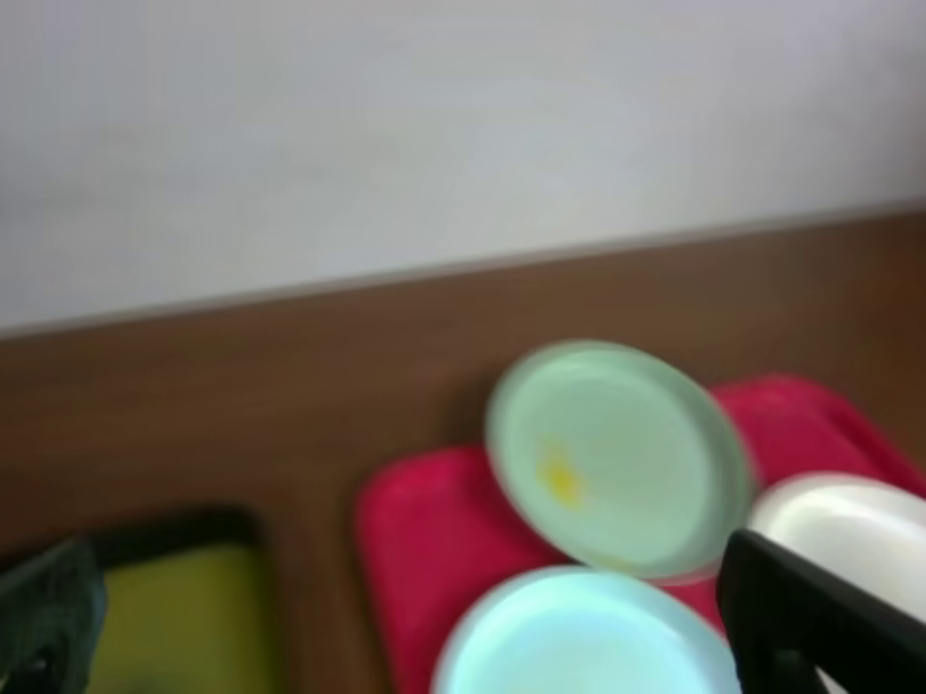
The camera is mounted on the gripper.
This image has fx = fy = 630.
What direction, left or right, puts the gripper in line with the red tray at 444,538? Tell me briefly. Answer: Right, judging by the image.
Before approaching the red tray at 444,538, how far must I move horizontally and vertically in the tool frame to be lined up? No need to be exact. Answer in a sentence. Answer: In the tool frame, pointing the fingers straight at the red tray at 444,538 calls for a shift of 1 inch to the right and 9 inches down.
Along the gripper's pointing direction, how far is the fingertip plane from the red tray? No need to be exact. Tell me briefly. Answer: 10 inches in the pointing direction.
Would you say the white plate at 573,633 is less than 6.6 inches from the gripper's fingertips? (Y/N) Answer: N
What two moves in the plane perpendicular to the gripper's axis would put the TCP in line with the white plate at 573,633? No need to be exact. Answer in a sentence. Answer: It's 4 inches to the right and 10 inches down in the gripper's frame.
